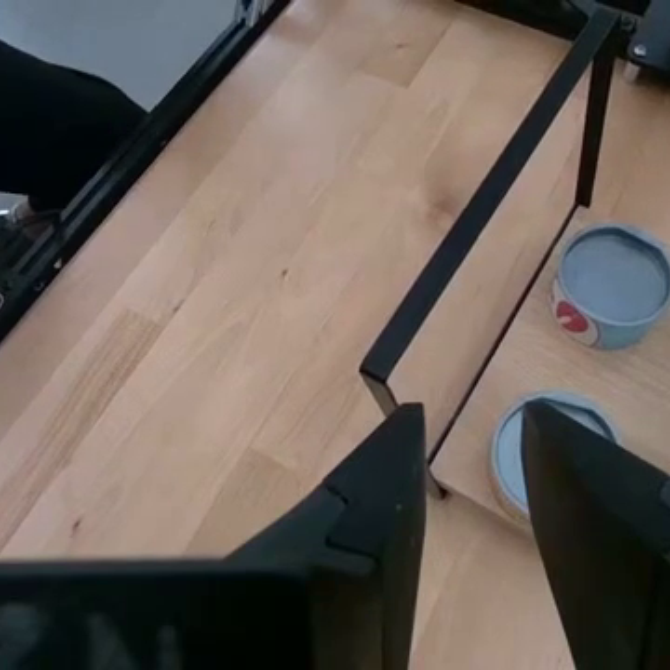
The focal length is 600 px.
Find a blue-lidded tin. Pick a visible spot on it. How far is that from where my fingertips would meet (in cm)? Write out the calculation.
Where the fingertips would meet: pixel (480, 436), depth ~ 10.9 cm
Blue-lidded tin: pixel (616, 270), depth ~ 33.2 cm
Ahead = object depth - fingertip depth = 33.2 - 10.9 = 22.3 cm
Right of the fingertips ~ 9.8 cm
Down from the fingertips ~ -5.4 cm
Distance = sqrt(ahead**2 + right**2 + down**2) = sqrt(22.3**2 + 9.8**2 + (-5.4)**2) = 24.9 cm
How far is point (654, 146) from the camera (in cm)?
44.5
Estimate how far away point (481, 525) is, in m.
0.343
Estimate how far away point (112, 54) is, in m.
1.318
